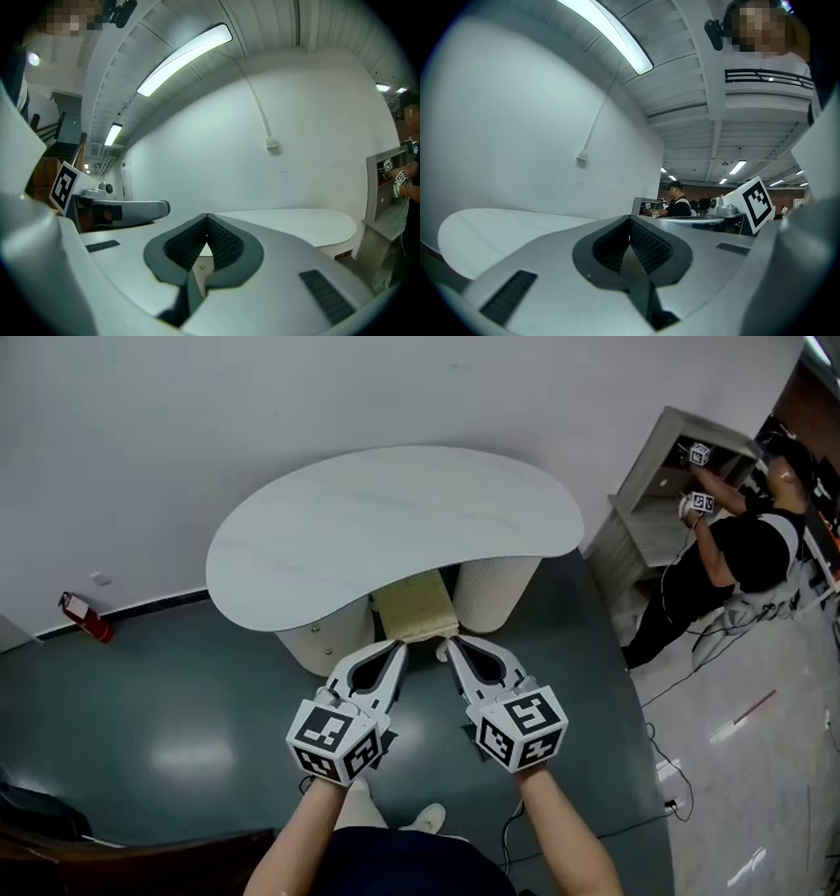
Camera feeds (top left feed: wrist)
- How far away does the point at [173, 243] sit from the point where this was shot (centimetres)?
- about 5.9 centimetres
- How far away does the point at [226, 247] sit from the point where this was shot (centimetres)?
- about 6.9 centimetres
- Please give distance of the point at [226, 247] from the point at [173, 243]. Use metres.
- about 0.043 metres
